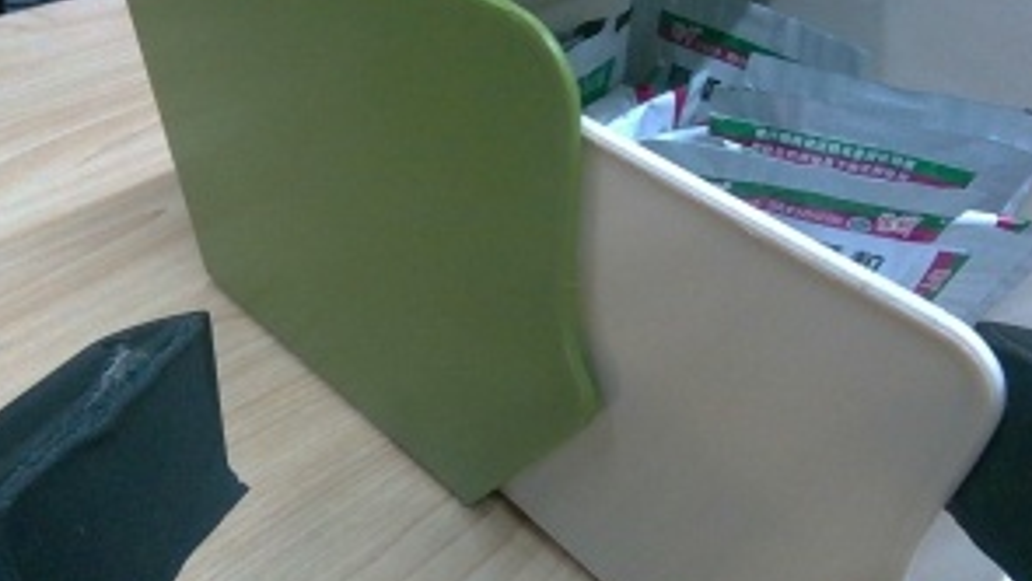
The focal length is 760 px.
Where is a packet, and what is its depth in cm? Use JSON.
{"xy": [697, 29], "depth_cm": 20.2}
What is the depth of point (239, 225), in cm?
20.3
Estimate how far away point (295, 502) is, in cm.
19.2
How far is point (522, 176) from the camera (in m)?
0.114
